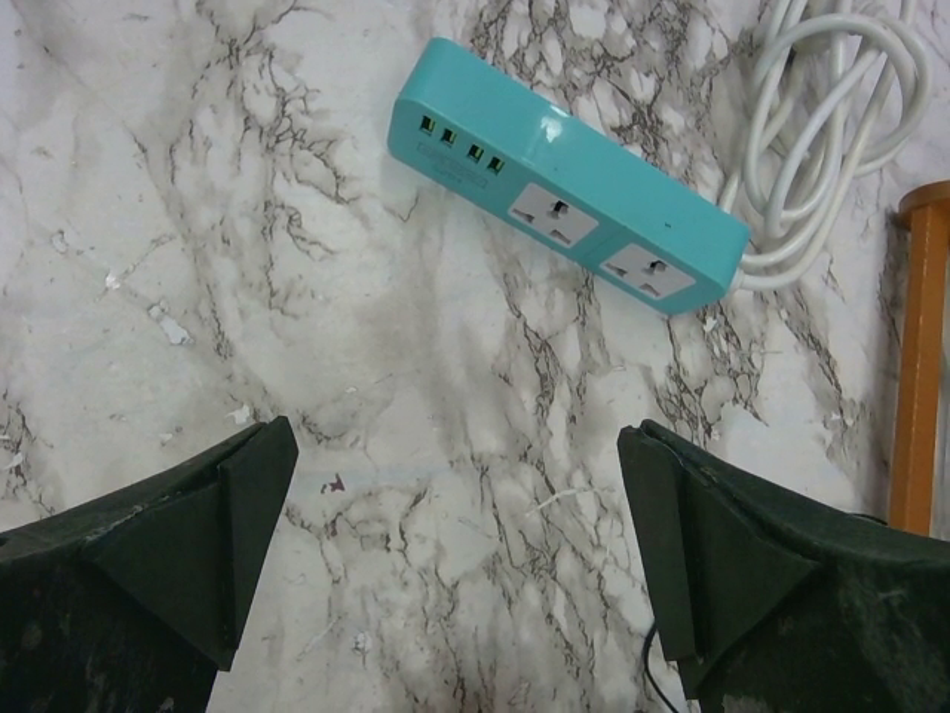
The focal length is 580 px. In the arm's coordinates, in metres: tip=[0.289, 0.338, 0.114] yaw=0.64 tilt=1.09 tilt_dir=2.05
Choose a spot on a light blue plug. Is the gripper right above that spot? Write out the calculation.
Light blue plug: at (472, 129)
Spot straight below the gripper: (399, 454)
Error right in the picture ≈ 0.018 m
Error up in the picture ≈ 0.120 m
Picture right, in the arm's axes = (cos(yaw), sin(yaw)) = (cos(0.64), sin(0.64)) = (0.802, 0.597)
Picture up, in the arm's axes = (-sin(yaw), cos(yaw)) = (-0.597, 0.802)
Move = error right * picture right + error up * picture up = 0.018 * (0.802, 0.597) + 0.120 * (-0.597, 0.802) = (-0.057, 0.107) m
New position = tip + move = (0.289, 0.338) + (-0.057, 0.107) = (0.232, 0.445) m
Length of the move = sqrt((-0.057)^2 + 0.107^2) = 0.121 m
Lined up (within 0.02 m)? 0.121 >= 0.02, so no
